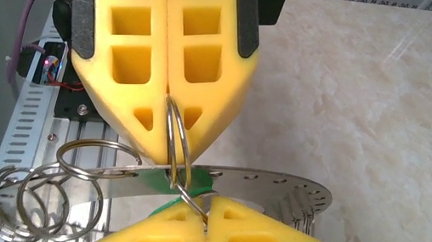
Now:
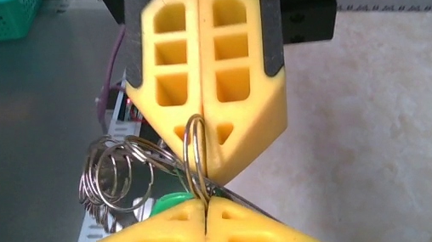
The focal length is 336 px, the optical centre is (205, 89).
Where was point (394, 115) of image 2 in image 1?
[317, 93]
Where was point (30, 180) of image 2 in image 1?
out of view
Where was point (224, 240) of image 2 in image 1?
on the gripper
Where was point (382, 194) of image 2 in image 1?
[302, 166]
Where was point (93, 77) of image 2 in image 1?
[4, 33]
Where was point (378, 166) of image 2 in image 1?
[300, 139]
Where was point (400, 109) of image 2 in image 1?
[323, 88]
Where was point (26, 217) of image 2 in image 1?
out of view
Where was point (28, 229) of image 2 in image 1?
out of view
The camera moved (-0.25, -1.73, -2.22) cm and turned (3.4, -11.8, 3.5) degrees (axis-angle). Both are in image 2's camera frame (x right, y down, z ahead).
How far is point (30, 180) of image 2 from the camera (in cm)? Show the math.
Match in image 1: out of view, so can't triangulate
Depth ≈ 43.3 cm
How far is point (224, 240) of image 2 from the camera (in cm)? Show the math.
Match in image 1: it moves with the camera, so can't triangulate
Depth ≈ 6.9 cm
